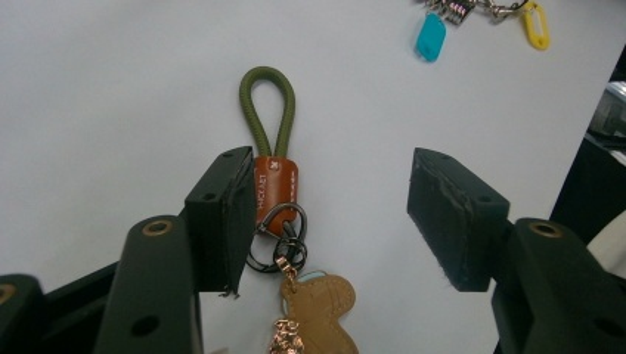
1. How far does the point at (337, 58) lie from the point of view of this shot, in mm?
The camera is 222 mm from the point at (337, 58).
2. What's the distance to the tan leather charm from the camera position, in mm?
It's roughly 147 mm from the lens.
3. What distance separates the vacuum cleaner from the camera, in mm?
I don't see any vacuum cleaner in this image.
